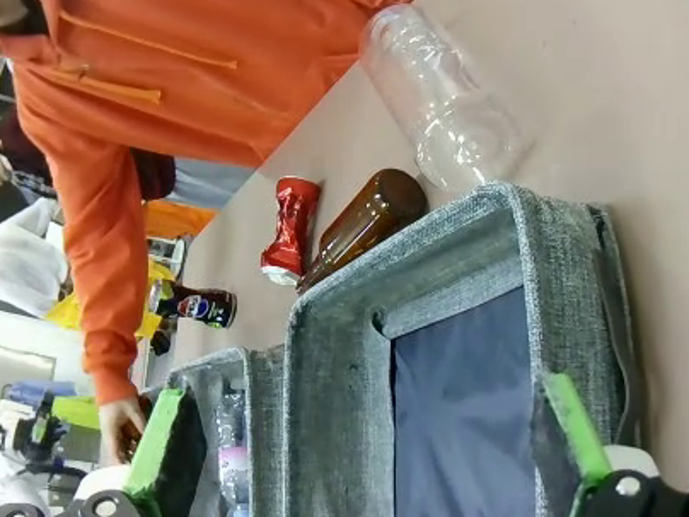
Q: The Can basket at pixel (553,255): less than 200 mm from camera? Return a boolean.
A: False
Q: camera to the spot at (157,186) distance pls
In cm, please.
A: 228.5 cm
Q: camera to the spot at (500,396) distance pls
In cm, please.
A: 40.2 cm
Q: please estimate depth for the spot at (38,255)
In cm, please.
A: 237.8 cm
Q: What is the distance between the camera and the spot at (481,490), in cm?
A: 39.7 cm
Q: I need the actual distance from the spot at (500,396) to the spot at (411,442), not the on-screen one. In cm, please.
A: 10.4 cm
